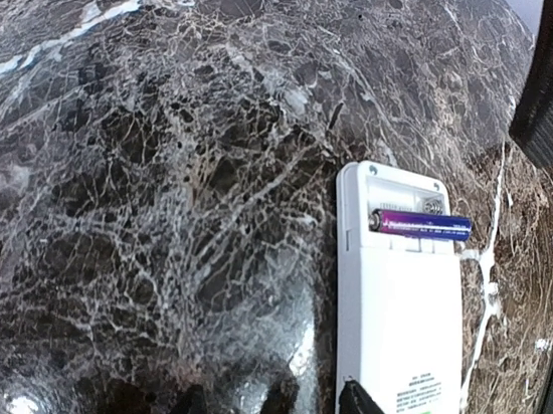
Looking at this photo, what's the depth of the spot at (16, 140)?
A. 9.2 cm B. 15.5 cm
A
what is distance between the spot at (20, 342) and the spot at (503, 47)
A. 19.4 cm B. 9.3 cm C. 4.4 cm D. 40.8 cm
D
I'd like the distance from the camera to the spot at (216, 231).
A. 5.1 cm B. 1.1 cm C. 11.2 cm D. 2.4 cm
C
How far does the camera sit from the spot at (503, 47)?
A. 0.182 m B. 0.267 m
B
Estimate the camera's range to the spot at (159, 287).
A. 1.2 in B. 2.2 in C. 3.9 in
C
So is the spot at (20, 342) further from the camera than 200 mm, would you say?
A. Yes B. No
B
